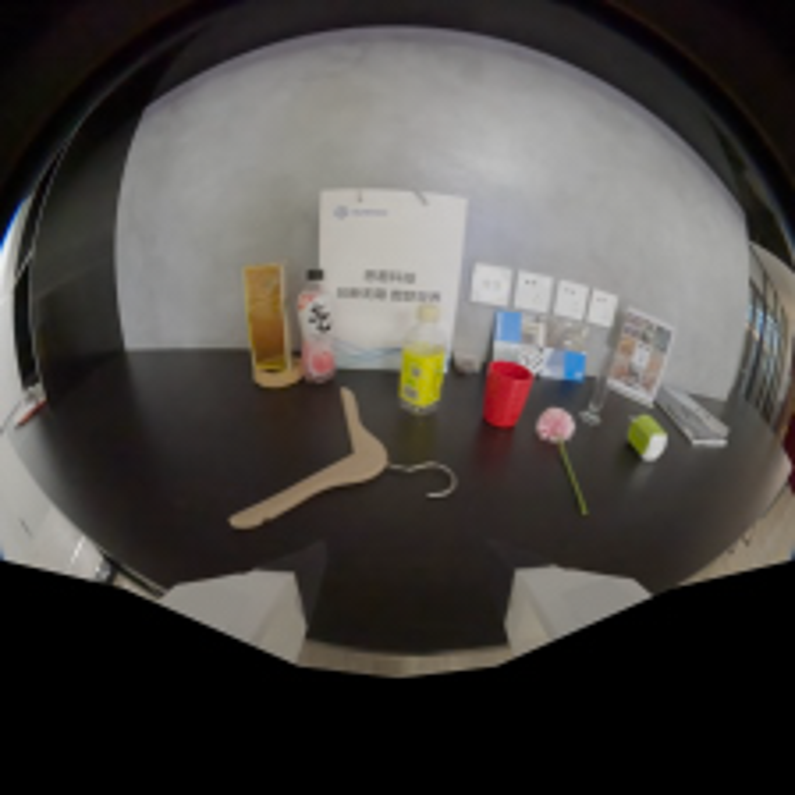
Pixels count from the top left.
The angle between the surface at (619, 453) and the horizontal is 0°.
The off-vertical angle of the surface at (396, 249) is 4°.
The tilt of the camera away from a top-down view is 60°.
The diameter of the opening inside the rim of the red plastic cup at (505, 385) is 6 centimetres.
